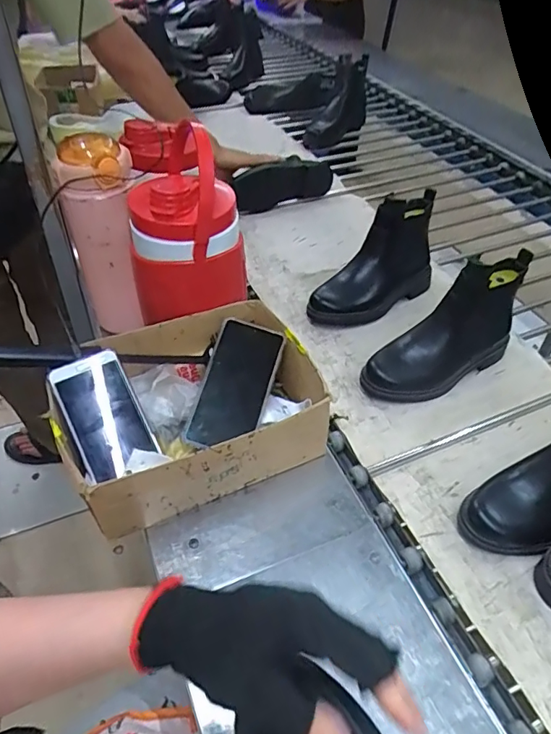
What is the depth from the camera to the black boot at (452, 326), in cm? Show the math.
Opposite edges: (382, 401), (532, 253)
True span across the view ≈ 29.0 cm
Apparent span = sqrt((532 - 382)^2 + (401 - 253)^2) = 211 px
Focal length ≈ 520 px
Distance from the camera = focal length * true span / apparent span = 520 * 29.0 / 211 = 71.5 cm
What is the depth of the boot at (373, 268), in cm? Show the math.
Opposite edges: (434, 189), (329, 326)
True span across the view ≈ 27.7 cm
Apparent span = sqrt((434 - 329)^2 + (326 - 189)^2) = 173 px
Distance from the camera = focal length * true span / apparent span = 520 * 27.7 / 173 = 83.3 cm
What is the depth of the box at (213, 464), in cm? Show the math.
Opposite edges: (63, 463), (312, 361)
True span across the view ≈ 31.7 cm
Apparent span = sqrt((312 - 63)^2 + (463 - 361)^2) = 269 px
Distance from the camera = focal length * true span / apparent span = 520 * 31.7 / 269 = 61.3 cm
